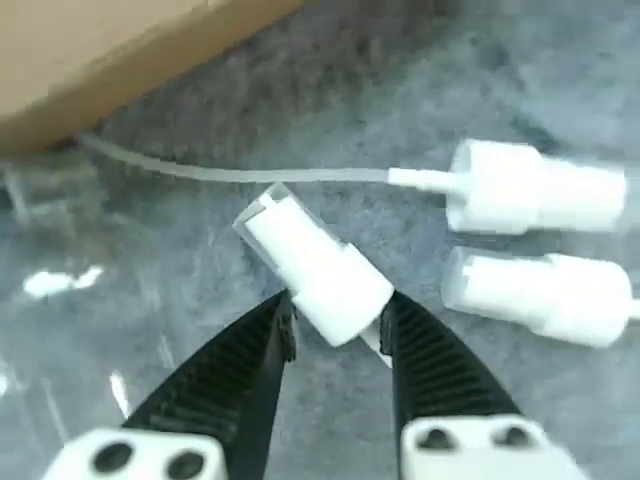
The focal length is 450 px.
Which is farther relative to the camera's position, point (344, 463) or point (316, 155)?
point (344, 463)

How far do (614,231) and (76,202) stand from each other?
0.474ft

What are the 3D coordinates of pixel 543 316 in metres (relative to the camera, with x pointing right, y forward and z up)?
(0.057, 0.115, -0.019)

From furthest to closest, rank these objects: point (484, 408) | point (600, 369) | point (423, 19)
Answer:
point (600, 369)
point (423, 19)
point (484, 408)

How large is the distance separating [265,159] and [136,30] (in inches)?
1.88

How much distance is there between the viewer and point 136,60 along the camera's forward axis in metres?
0.082

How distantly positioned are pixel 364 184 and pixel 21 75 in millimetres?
76

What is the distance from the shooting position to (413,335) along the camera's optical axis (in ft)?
0.353

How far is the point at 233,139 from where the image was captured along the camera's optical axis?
11.5 centimetres

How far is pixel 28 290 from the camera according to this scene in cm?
12.4

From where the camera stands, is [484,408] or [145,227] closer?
[484,408]

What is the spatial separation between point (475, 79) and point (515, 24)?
0.015 meters

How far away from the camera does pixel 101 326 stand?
12.8 cm

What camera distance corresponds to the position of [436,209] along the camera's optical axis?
12.1cm

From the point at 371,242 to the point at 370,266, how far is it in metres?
0.012

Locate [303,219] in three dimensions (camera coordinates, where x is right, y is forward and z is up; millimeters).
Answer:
(-4, 111, 5)

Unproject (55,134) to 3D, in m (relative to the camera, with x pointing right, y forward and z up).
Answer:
(-0.061, 0.105, 0.024)

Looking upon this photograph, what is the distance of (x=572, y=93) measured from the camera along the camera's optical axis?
11.4cm

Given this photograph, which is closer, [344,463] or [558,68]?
[558,68]

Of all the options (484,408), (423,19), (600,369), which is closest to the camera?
(484,408)

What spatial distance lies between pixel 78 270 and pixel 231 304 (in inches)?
1.66

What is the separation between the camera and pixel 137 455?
0.236 feet

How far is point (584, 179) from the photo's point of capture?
4.12 inches
